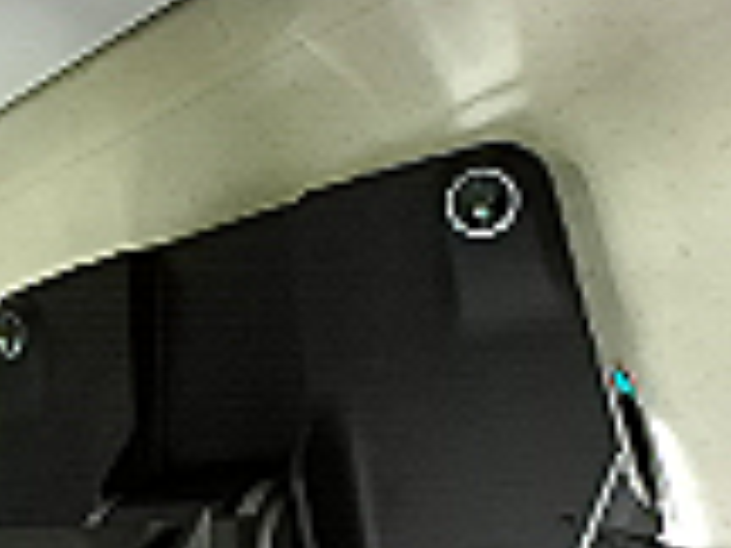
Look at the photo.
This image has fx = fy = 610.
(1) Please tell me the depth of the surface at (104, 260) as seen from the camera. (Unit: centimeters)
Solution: 63.3
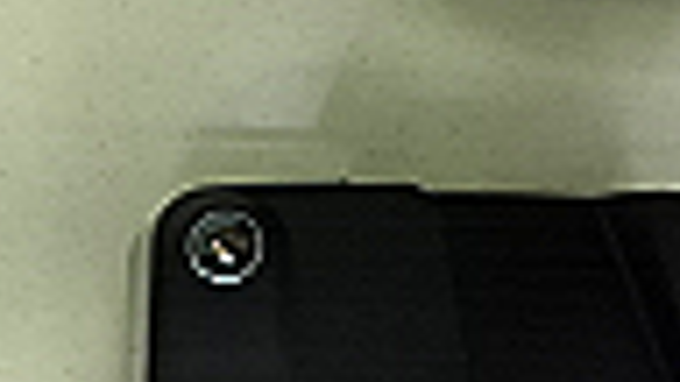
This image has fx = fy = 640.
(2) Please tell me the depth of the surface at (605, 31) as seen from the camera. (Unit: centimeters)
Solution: 100.8
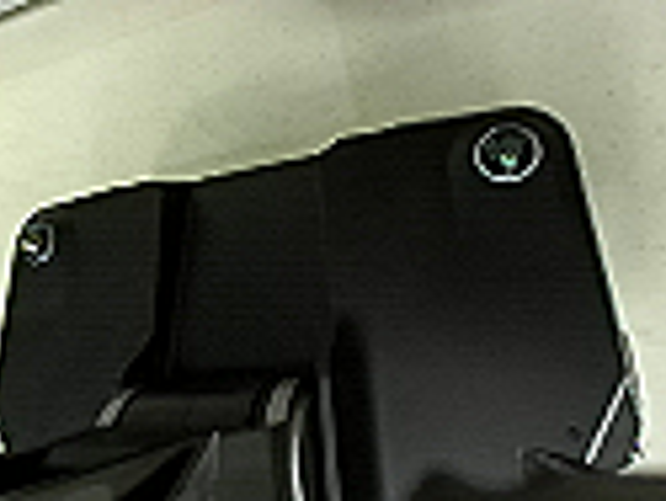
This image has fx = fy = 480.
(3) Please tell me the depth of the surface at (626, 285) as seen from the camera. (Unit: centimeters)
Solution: 64.4
